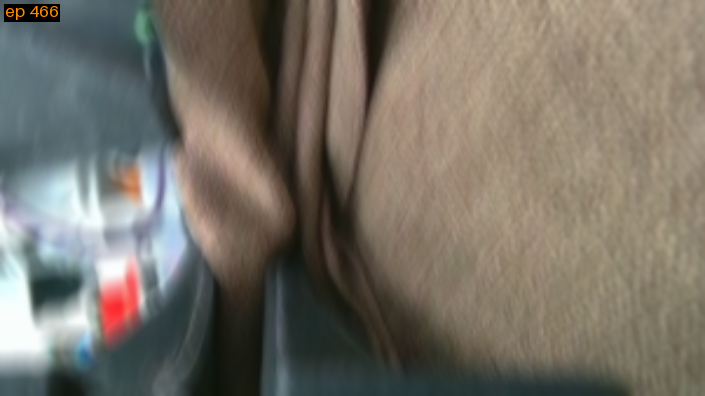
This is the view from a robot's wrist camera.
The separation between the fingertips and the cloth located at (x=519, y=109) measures 0.087 m.
